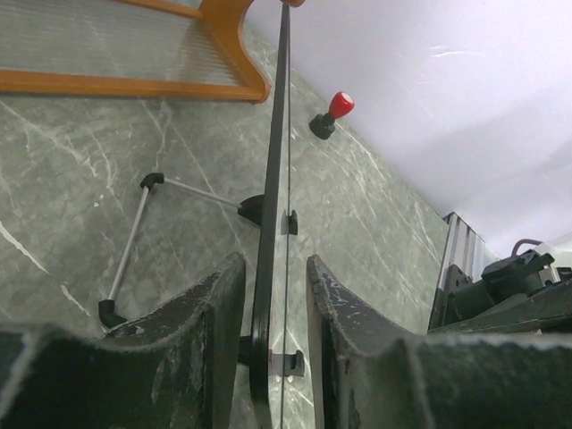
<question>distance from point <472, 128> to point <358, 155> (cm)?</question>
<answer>22.1 cm</answer>
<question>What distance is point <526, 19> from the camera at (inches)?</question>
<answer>23.6 in</answer>
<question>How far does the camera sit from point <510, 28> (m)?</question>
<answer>0.614 m</answer>
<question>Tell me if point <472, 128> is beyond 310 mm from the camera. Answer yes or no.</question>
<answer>Yes</answer>
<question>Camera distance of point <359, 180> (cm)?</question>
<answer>63.7 cm</answer>
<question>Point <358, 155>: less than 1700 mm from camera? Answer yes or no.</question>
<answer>Yes</answer>
